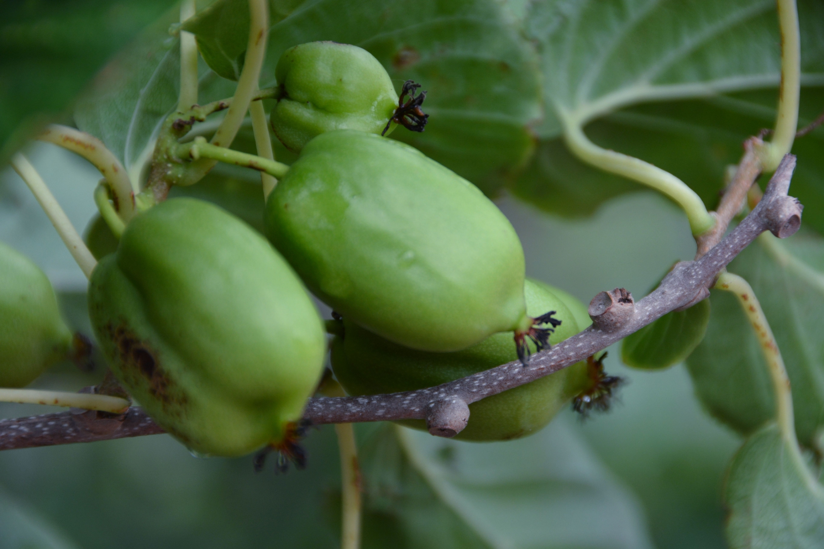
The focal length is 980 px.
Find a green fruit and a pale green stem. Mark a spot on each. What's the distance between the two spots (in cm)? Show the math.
Green fruit: at (431, 370), depth ≈ 10.2 cm
Pale green stem: at (766, 349), depth ≈ 12.0 cm
Gap in the image plane ≈ 4.2 cm
Depth gap = 12.0 − 10.2 = 1.8 cm
Straight-line distance = √(gap in the image plane² + depth gap²) = √(4.2² + 1.8²) = 4.6 cm
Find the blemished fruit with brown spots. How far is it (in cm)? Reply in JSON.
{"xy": [208, 327], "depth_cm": 8.4}
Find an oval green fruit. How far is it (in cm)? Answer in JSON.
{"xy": [399, 243], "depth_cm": 8.8}
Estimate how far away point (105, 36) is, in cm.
8.0
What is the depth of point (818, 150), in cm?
15.3
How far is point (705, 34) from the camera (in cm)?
15.2
